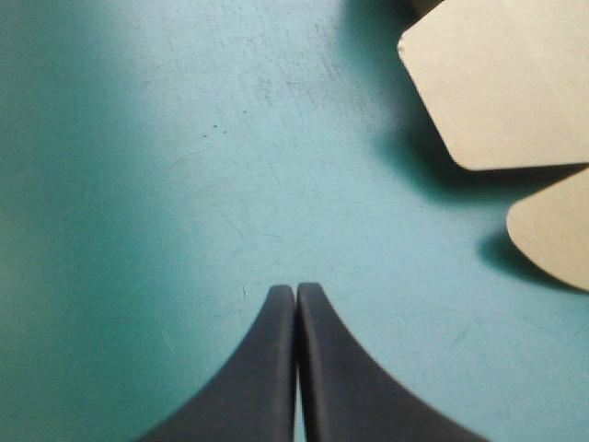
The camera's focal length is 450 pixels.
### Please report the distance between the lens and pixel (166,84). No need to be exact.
About 40 centimeters.

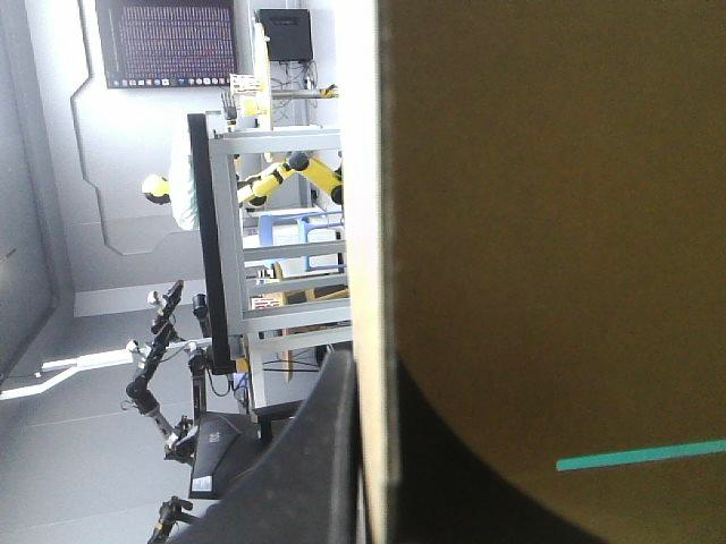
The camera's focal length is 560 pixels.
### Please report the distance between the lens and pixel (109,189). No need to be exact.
About 446 centimeters.

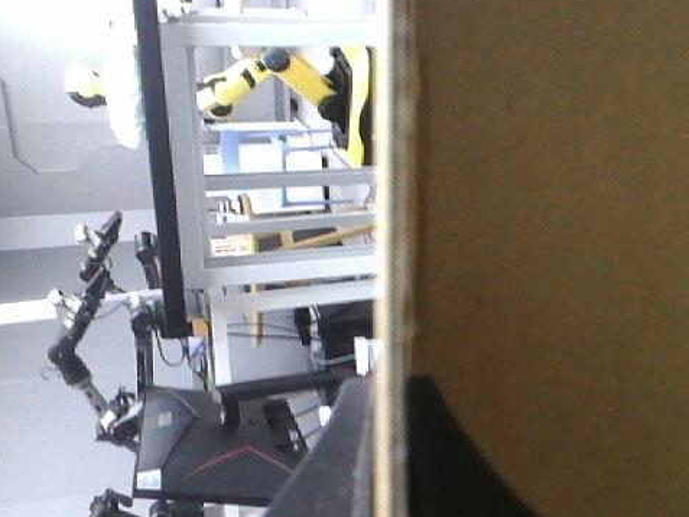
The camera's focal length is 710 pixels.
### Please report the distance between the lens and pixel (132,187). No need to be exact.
About 455 centimeters.

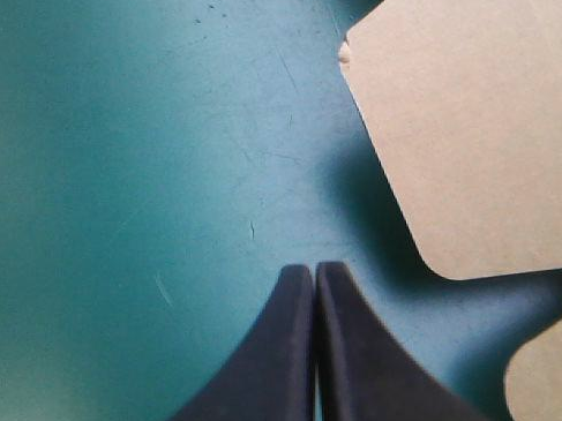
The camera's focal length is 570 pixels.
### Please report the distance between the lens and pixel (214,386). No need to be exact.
About 8 centimeters.

